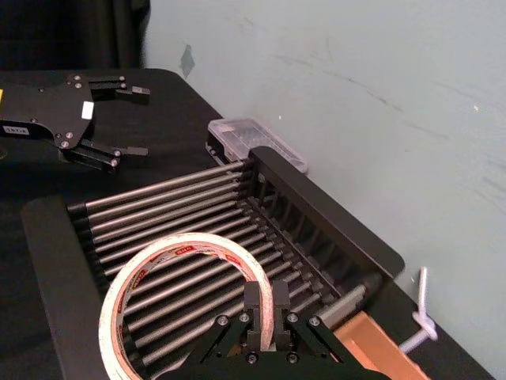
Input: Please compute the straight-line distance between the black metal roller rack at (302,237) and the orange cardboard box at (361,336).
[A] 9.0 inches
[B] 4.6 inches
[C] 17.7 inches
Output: B
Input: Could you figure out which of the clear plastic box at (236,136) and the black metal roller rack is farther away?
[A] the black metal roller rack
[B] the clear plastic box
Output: B
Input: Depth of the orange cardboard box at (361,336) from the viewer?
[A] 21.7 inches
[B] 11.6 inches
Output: B
